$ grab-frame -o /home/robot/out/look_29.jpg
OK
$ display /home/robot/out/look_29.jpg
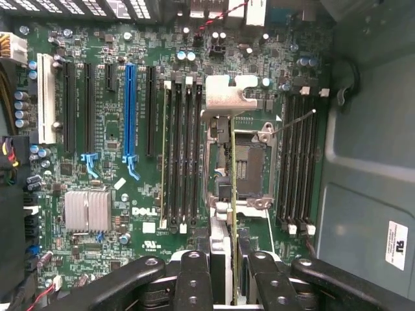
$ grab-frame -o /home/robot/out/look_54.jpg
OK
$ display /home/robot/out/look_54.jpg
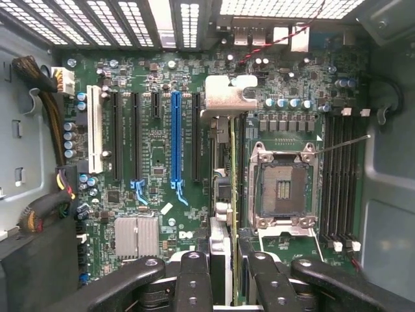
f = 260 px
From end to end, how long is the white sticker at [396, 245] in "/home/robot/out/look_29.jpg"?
30mm

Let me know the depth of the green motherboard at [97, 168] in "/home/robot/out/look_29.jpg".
267mm

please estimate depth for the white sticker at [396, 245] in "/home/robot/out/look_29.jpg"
177mm

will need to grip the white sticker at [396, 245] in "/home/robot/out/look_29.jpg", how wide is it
13mm

